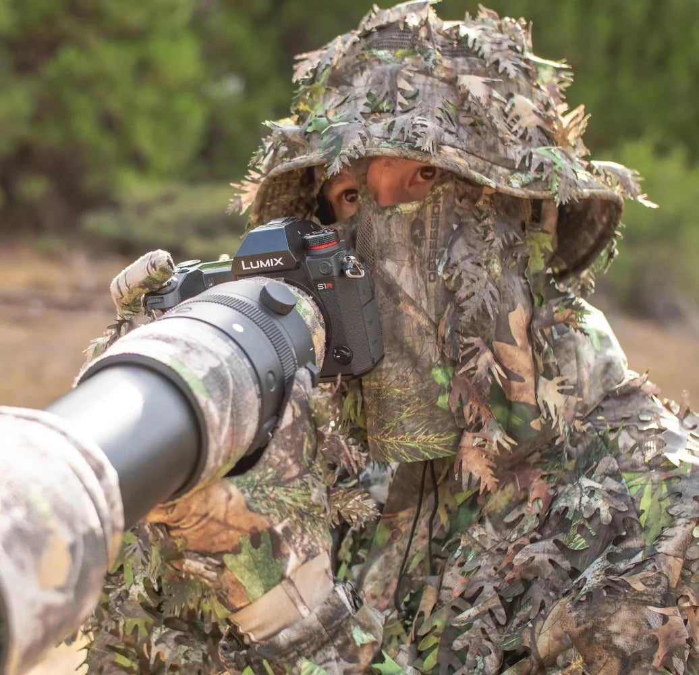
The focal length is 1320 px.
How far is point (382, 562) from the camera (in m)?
1.077
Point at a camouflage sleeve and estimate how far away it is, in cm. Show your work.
Position in the image: (312, 641)
Edges: (225, 662), (381, 624)
Span in the image = sqrt((381 - 225)^2 + (662 - 624)^2) = 161 px
Real span ≈ 10.1 cm
Distance from the camera = focal length * real span / span in the image = 1320 * 10.1 / 161 = 82.8 cm
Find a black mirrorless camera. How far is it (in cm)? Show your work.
Position in the image: (305, 272)
Edges: (181, 264), (378, 316)
Span in the image = sqrt((378 - 181)^2 + (316 - 264)^2) = 204 px
Real span ≈ 14.8 cm
Distance from the camera = focal length * real span / span in the image = 1320 * 14.8 / 204 = 95.8 cm
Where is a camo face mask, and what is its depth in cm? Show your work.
Position in the image: (450, 321)
Edges: (444, 176), (454, 449)
Span in the image = sqrt((454 - 444)^2 + (449 - 176)^2) = 273 px
Real span ≈ 21.1 cm
Distance from the camera = focal length * real span / span in the image = 1320 * 21.1 / 273 = 102.0 cm
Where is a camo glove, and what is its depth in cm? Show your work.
Position in the image: (275, 555)
Edges: (296, 372), (300, 667)
Span in the image = sqrt((300 - 296)^2 + (667 - 372)^2) = 295 px
Real span ≈ 18.0 cm
Distance from the camera = focal length * real span / span in the image = 1320 * 18.0 / 295 = 80.5 cm
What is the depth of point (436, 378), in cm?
101.7
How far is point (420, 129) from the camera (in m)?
0.986
